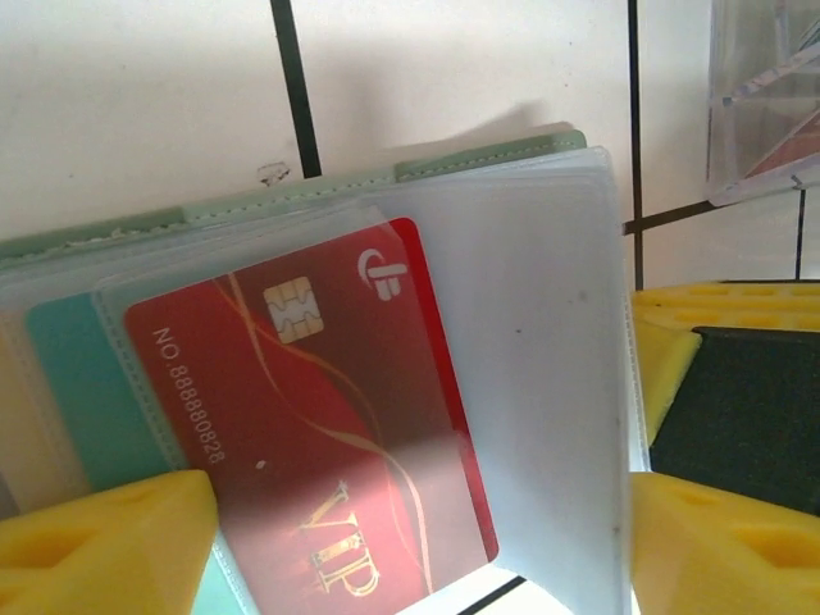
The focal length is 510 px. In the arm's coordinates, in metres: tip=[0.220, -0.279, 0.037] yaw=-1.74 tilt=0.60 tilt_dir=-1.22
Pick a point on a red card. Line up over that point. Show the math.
Red card: pixel (320, 436)
Where the gripper would land: (387, 471)
Error right in the image ≈ -0.014 m
Error up in the image ≈ 0.010 m
Image right, in the arm's axes = (cos(yaw), sin(yaw)) = (cos(-1.74), sin(-1.74)) = (-0.168, -0.986)
Image up, in the arm's axes = (-sin(yaw), cos(yaw)) = (0.986, -0.168)
Move = error right · image right + error up · image up = -0.014 · (-0.168, -0.986) + 0.010 · (0.986, -0.168) = (0.012, 0.012) m
Goal = tip + move = (0.220, -0.279) + (0.012, 0.012) = (0.232, -0.267) m
Distance to move = √(0.012² + 0.012²) = 0.017 m
Lined up already (within 0.02 m)? 0.017 < 0.02, so yes
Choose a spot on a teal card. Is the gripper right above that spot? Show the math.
Teal card: pixel (71, 385)
Where the gripper would land: (387, 471)
Error right in the image ≈ -0.053 m
Error up in the image ≈ 0.023 m
Image right, in the arm's axes = (cos(yaw), sin(yaw)) = (cos(-1.74), sin(-1.74)) = (-0.168, -0.986)
Image up, in the arm's axes = (-sin(yaw), cos(yaw)) = (0.986, -0.168)
Move = error right · image right + error up · image up = -0.053 · (-0.168, -0.986) + 0.023 · (0.986, -0.168) = (0.032, 0.048) m
Goal = tip + move = (0.220, -0.279) + (0.032, 0.048) = (0.252, -0.231) m
Distance to move = √(0.032² + 0.048²) = 0.058 m
Lined up (within 0.02 m)? 0.058 ≥ 0.02, so no
